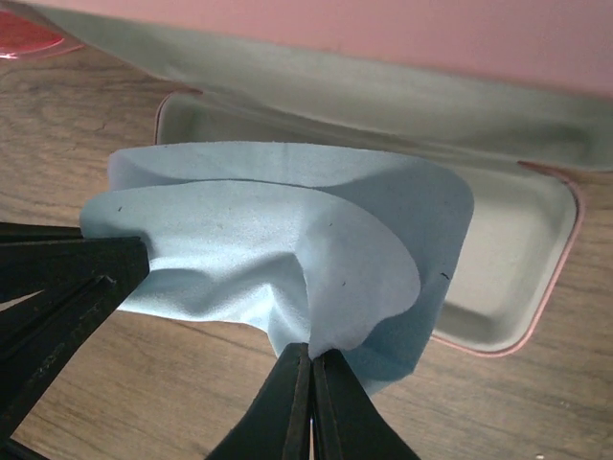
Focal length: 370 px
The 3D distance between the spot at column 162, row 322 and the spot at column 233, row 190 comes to 12.8 cm.
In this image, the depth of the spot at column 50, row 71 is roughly 19.8 cm.
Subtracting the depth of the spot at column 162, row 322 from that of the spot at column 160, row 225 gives -8.6 cm.
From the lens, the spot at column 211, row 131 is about 17.1 cm away.
